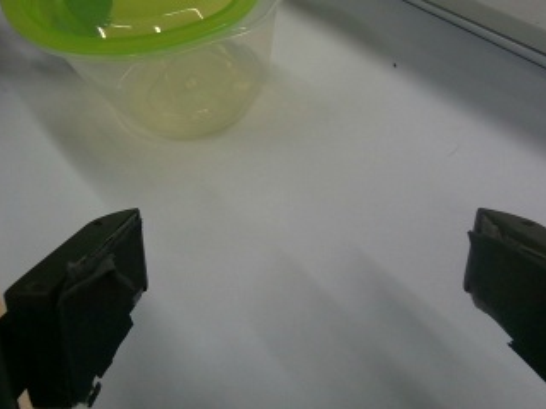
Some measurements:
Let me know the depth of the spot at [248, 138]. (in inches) About 6.7 inches from the camera.
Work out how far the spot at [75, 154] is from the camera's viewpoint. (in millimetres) 175 millimetres.
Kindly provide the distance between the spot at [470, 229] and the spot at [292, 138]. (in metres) Best guess: 0.081 metres.
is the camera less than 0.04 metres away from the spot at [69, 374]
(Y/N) N
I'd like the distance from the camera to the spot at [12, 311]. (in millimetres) Around 58 millimetres.
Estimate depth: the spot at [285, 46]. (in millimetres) Estimated at 197 millimetres.
